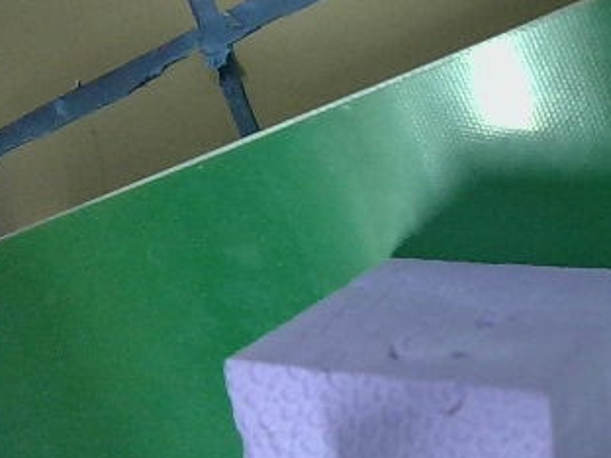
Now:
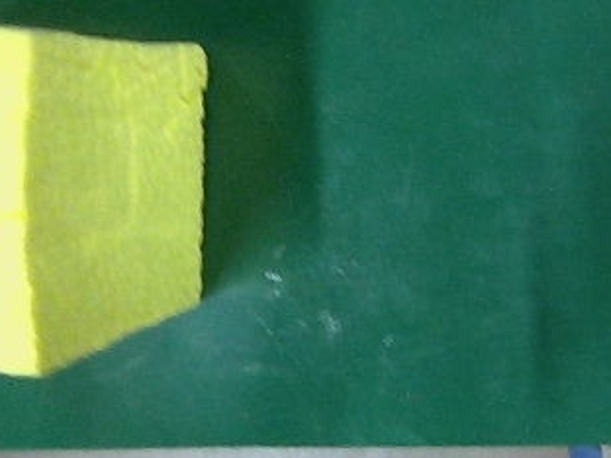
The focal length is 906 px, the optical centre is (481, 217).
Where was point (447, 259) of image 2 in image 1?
out of view
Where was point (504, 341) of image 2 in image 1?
out of view
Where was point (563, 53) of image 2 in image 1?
out of view
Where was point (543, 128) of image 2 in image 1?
out of view
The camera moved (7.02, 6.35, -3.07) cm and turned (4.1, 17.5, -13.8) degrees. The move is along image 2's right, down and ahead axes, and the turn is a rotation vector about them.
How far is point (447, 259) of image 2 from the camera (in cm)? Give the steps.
Match in image 1: out of view, so can't triangulate
Estimated depth ≈ 20.1 cm
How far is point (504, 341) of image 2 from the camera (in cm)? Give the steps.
Match in image 1: out of view, so can't triangulate
Estimated depth ≈ 20.0 cm
